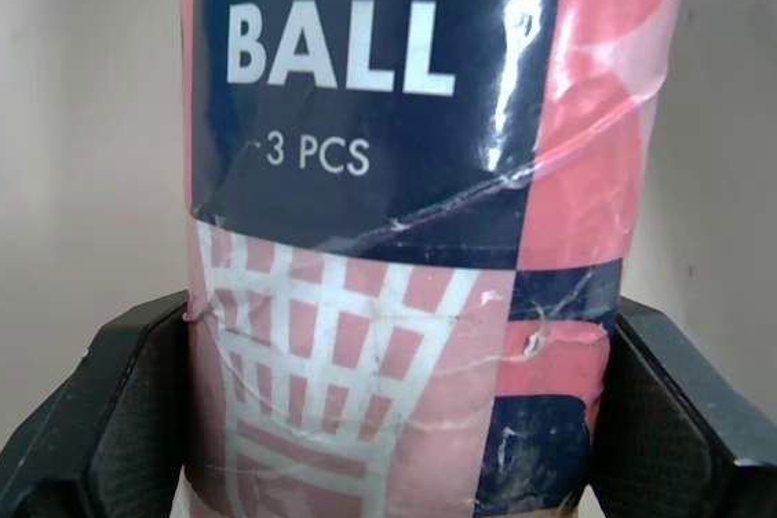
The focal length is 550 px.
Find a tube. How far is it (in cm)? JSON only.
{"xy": [378, 204], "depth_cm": 5.9}
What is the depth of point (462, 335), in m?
0.060
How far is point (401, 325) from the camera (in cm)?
6.0
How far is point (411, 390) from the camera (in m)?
0.061
